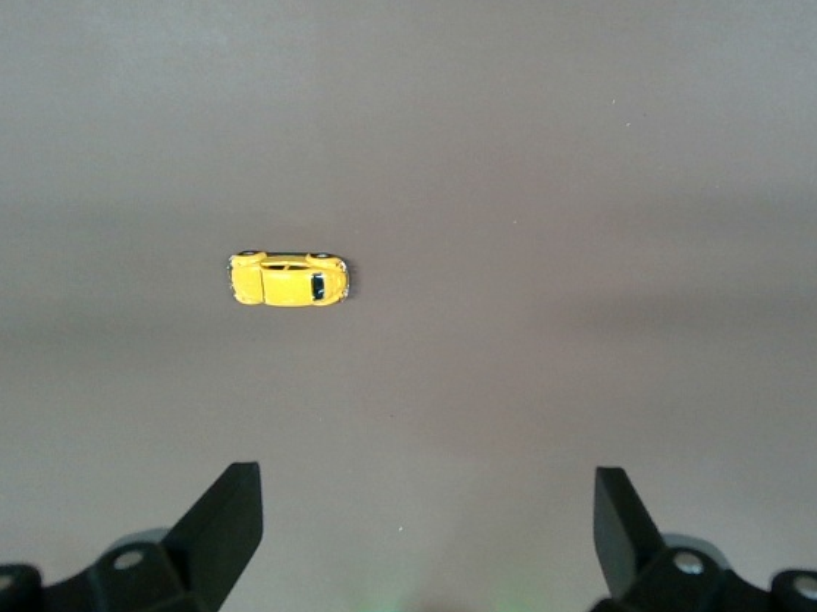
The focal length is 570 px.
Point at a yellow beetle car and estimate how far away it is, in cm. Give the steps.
Pixel: (266, 278)
Edges: (231, 278), (348, 278)
Size in the image = 348 - 231 = 117 px
Real size: about 10.7 cm
Distance = focal length * real size / size in the image = 570 * 10.7 / 117 = 52.1 cm
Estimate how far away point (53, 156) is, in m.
0.505
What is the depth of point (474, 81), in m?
0.480
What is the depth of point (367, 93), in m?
0.484
